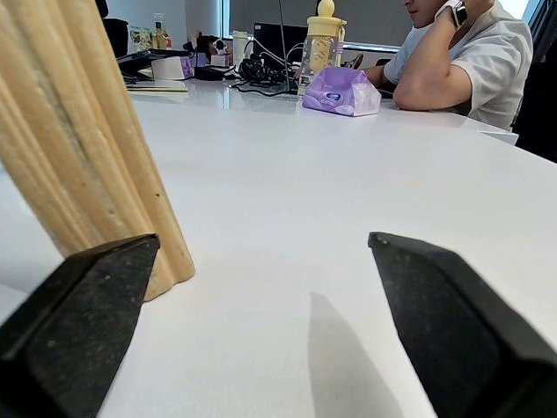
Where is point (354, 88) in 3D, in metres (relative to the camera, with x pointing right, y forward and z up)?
(0.131, 0.479, 0.208)

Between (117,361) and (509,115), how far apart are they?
102.8cm

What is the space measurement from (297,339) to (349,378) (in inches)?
0.84

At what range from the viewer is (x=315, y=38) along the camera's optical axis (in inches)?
22.79

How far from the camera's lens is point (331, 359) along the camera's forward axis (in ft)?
0.298

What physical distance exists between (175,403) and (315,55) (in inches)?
25.61

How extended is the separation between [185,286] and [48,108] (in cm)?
7.7

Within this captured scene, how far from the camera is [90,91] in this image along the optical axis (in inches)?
3.30

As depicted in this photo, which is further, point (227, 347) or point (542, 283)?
point (542, 283)

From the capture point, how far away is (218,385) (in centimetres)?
7.9

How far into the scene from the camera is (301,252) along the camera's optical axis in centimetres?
14.2

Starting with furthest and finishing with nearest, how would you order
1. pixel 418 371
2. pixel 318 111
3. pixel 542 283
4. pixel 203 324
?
pixel 318 111 → pixel 542 283 → pixel 203 324 → pixel 418 371

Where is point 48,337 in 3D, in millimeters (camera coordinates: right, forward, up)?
(-45, 50, -25)

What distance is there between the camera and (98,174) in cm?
8.7

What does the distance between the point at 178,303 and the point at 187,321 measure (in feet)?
0.035

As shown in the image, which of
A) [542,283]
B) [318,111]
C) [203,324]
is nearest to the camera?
[203,324]

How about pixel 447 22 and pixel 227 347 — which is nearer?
pixel 227 347

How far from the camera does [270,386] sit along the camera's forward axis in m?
0.080

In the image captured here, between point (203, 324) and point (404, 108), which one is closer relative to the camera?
point (203, 324)

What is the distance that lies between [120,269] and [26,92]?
0.180ft

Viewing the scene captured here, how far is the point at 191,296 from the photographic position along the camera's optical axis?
0.357 ft

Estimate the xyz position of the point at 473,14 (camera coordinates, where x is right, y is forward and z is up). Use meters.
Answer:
(0.500, 0.711, 0.497)

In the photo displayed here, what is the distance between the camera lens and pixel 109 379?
0.218 feet
